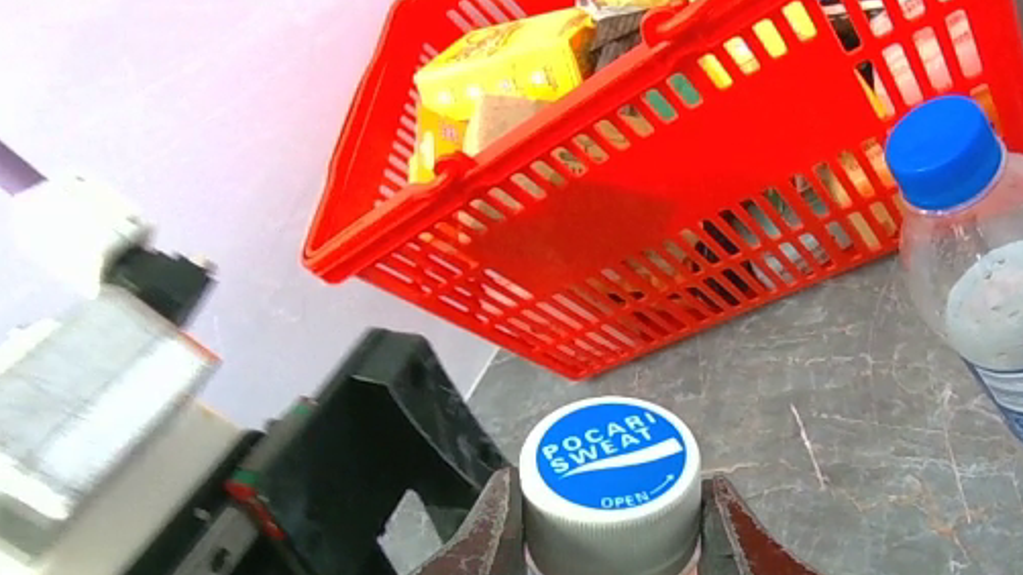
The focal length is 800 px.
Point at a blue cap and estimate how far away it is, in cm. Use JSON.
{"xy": [944, 151], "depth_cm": 22.8}
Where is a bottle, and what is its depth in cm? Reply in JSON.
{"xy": [1003, 245], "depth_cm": 24.5}
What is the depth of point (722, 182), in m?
0.458
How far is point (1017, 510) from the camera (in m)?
0.403
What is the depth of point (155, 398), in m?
0.145
